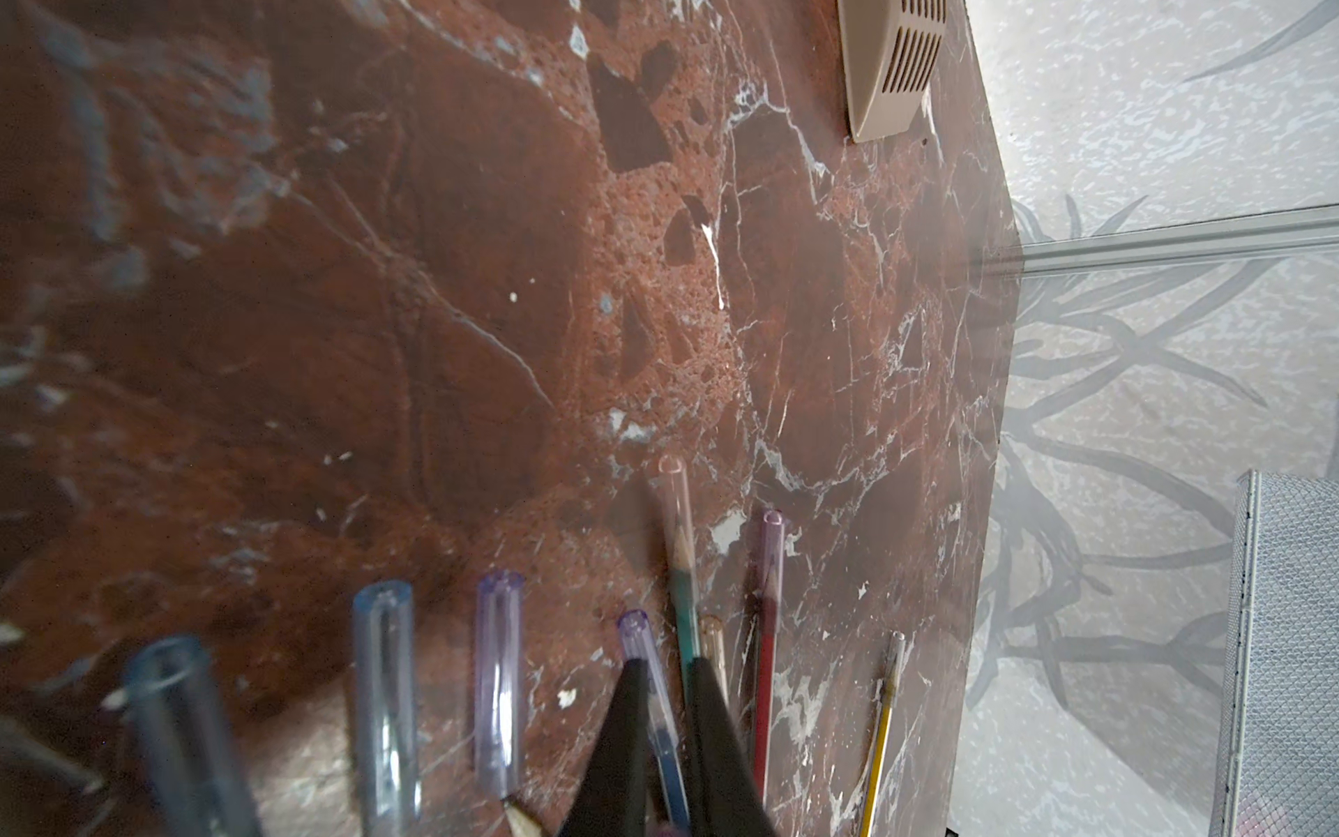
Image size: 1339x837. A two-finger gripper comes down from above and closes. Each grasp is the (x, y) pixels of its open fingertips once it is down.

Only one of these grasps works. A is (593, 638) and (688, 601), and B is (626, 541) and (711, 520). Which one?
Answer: B

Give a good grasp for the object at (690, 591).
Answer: [[643, 571], [705, 541]]

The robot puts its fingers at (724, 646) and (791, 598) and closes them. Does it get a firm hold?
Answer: Yes

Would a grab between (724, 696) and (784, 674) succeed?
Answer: Yes

